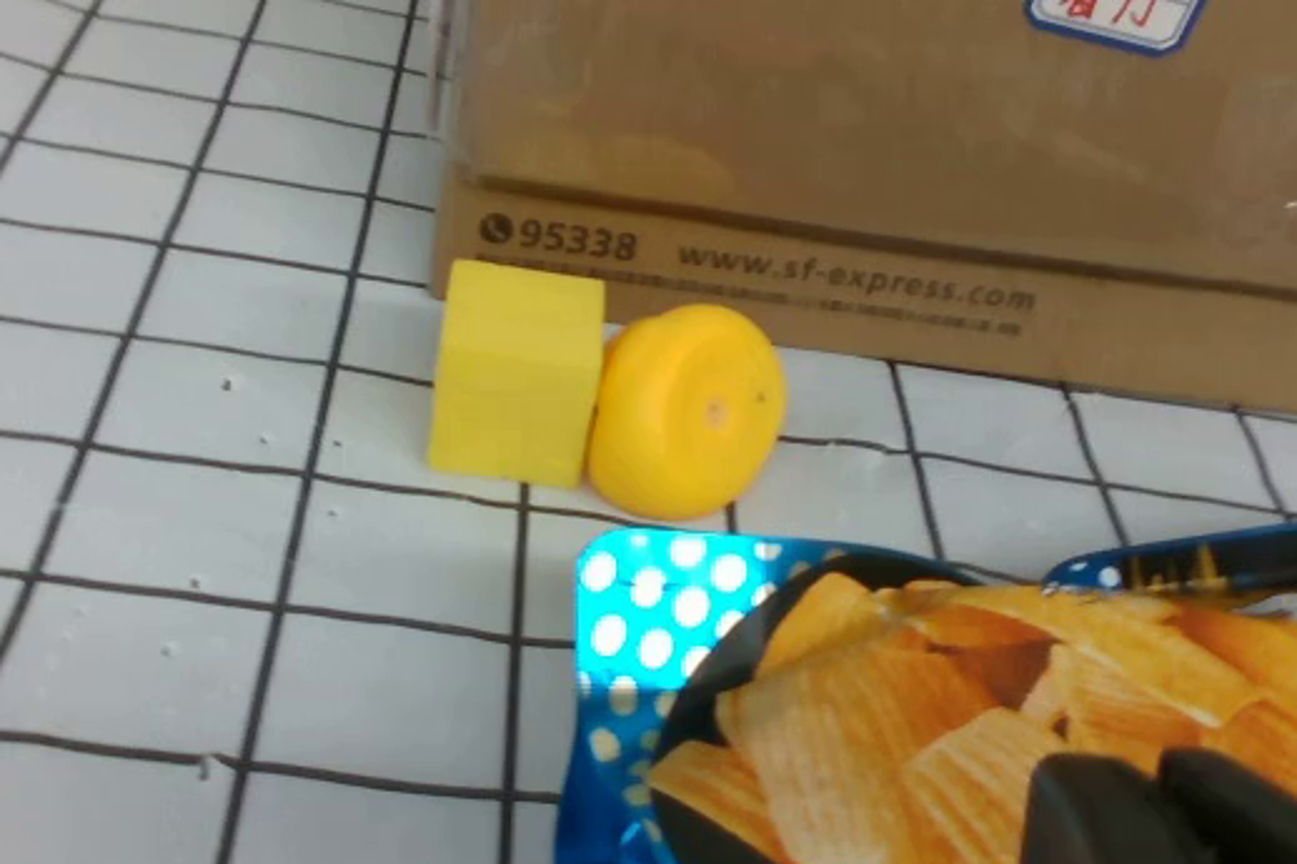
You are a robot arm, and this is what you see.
* **width of the yellow cube (centimeters):** 3
* **approx. length of the yellow cube (centimeters):** 5
* **the yellow cube-the packet closer to camera:** packet
